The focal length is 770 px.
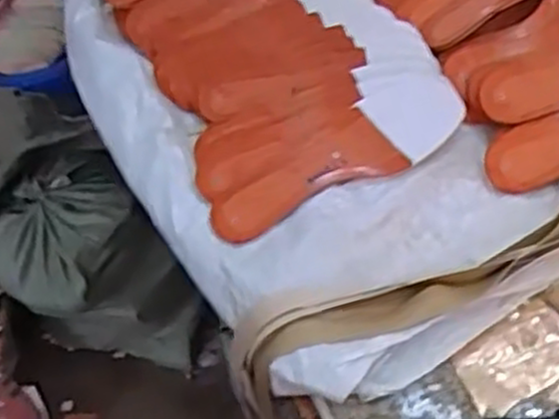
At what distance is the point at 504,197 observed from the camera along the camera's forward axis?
0.632 meters

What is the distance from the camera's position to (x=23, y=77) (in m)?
1.261

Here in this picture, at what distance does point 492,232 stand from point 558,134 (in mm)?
111

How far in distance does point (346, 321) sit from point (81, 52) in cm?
48.8

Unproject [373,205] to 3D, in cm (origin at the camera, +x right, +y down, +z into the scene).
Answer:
(7.9, -0.3, 63.6)

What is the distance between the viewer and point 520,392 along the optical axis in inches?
20.24

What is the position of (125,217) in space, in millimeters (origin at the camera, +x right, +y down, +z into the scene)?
(-246, 12, 1320)

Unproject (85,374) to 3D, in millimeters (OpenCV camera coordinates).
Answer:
(-354, 308, 1523)

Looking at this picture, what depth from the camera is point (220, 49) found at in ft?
2.647

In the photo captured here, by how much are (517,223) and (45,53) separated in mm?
862

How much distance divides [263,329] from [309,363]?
0.058m

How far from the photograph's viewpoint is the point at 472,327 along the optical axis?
1.786 feet

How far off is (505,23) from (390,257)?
0.276 m

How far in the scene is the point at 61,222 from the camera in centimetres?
133.4

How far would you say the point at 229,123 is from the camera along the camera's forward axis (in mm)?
742

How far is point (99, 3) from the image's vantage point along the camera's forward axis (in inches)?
37.03

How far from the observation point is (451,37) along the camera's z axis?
2.418 ft
